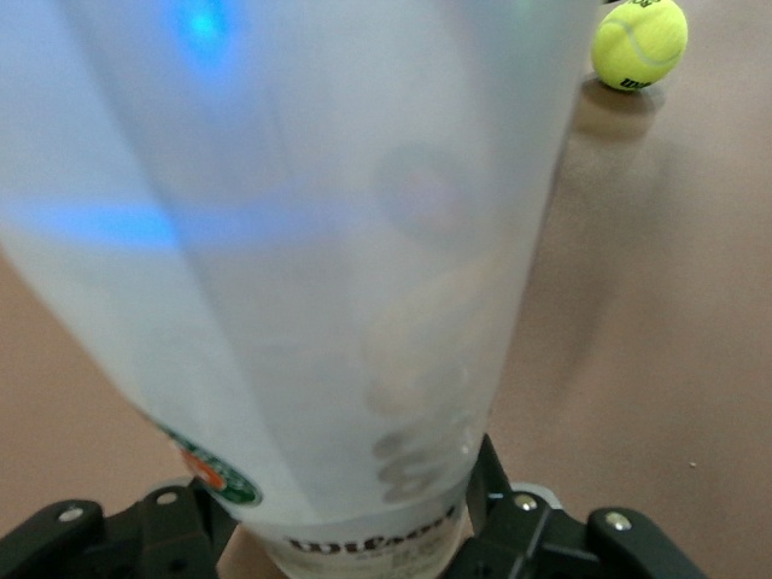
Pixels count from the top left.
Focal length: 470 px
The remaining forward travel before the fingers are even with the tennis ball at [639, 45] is 0.208 metres.
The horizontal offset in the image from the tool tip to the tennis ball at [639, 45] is 0.199 metres to the right.
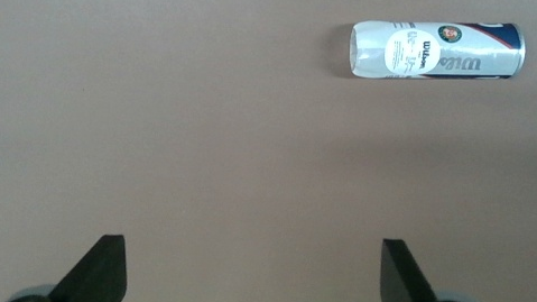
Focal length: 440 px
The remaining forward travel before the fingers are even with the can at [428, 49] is 0.393 metres.
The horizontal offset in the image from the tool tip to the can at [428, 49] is 0.196 metres to the right.
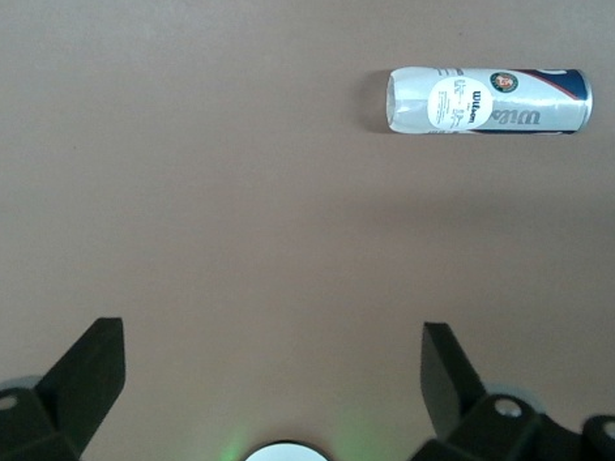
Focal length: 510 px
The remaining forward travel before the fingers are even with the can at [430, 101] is 0.389 metres.
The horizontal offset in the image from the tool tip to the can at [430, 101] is 0.143 metres to the right.
